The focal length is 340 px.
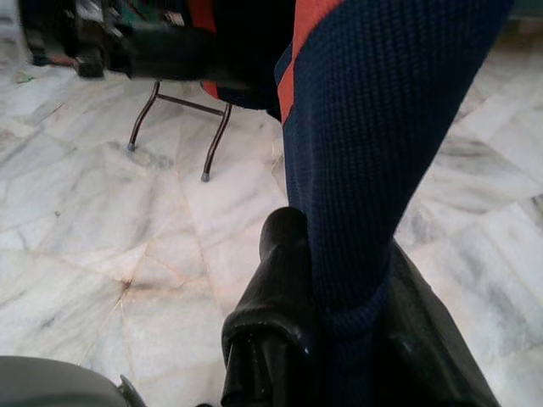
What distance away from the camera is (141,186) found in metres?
1.108

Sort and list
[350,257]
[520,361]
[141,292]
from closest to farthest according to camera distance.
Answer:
1. [350,257]
2. [520,361]
3. [141,292]

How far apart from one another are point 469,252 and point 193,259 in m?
0.683

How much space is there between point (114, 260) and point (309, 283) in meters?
0.989

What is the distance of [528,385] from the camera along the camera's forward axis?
1.990 ft

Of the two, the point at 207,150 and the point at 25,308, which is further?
the point at 207,150

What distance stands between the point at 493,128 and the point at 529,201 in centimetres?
28.6

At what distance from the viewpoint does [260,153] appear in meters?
1.112

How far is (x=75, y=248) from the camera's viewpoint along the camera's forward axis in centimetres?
98.4

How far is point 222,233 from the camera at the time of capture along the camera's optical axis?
935 mm

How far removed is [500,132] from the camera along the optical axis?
3.317 ft

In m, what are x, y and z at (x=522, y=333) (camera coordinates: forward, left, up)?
(0.662, -0.493, -0.260)

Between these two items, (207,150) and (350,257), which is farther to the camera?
(207,150)

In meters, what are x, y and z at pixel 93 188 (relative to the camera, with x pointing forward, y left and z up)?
(1.149, 0.603, 0.043)

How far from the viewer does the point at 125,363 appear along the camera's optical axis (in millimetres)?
750

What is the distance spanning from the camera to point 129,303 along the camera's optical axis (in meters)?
0.842

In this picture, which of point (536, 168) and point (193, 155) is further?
point (193, 155)

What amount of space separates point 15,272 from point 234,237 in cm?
63.8

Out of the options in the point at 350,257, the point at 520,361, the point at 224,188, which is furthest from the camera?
the point at 224,188

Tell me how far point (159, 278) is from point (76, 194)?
504 mm

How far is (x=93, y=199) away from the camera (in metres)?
1.111

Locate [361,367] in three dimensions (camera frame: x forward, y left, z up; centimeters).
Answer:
(5.7, -1.5, -2.8)

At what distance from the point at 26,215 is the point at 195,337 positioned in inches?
30.22
